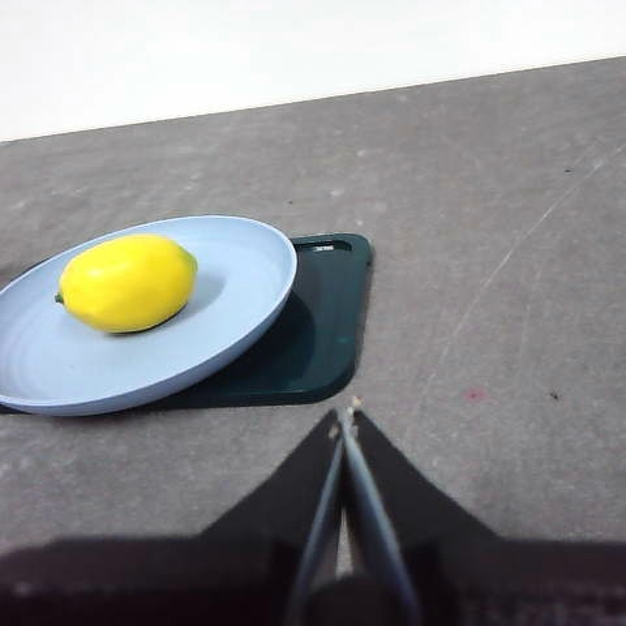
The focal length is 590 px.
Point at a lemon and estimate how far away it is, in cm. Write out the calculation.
Position in the image: (129, 281)
Edges: (127, 235), (127, 331)
Apparent size = 331 - 235 = 96 px
True size ~ 5.8 cm
Distance = focal length * true size / apparent size = 590 * 5.8 / 96 = 35.6 cm
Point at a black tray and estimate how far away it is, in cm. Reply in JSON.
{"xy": [303, 359], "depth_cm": 32.2}
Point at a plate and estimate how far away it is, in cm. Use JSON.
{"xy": [28, 355], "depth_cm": 35.0}
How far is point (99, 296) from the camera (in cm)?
32.5
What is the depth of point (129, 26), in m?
0.69
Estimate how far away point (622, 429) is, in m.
0.26
